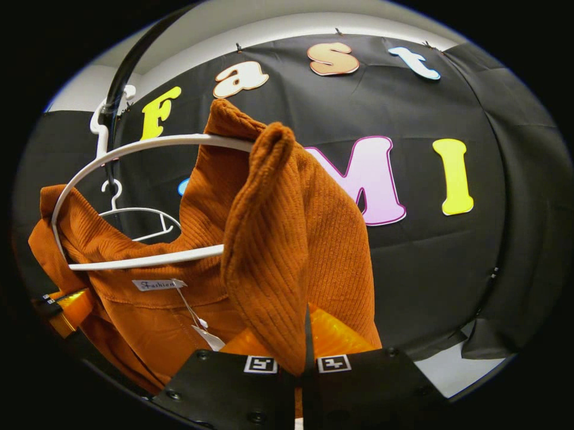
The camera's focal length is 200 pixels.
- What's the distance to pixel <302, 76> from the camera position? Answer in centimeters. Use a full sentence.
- The range from the camera to pixel <302, 76> is 55.7 cm.
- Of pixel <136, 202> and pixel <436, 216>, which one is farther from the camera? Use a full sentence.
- Of pixel <436, 216> and pixel <136, 202>, the one with the larger depth is pixel <136, 202>.
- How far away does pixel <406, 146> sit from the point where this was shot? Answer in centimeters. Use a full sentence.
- In camera coordinates, pixel <406, 146> has a depth of 48.7 cm.
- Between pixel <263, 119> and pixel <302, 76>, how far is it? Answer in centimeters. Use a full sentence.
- Measured point to point, pixel <302, 76> and pixel <263, 119> are 27.2 cm apart.
